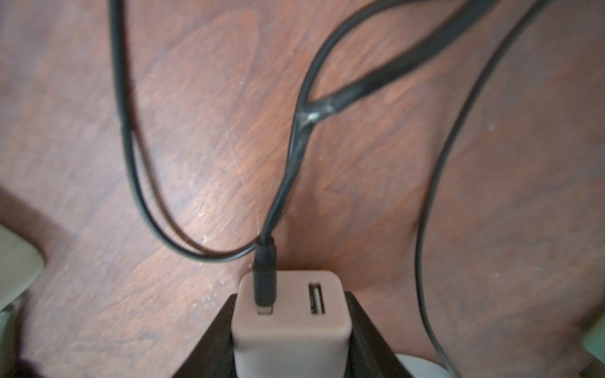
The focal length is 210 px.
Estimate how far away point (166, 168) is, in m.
0.076
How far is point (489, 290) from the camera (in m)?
0.111
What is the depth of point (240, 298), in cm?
7.9
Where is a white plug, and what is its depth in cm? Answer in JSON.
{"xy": [284, 347], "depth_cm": 7.1}
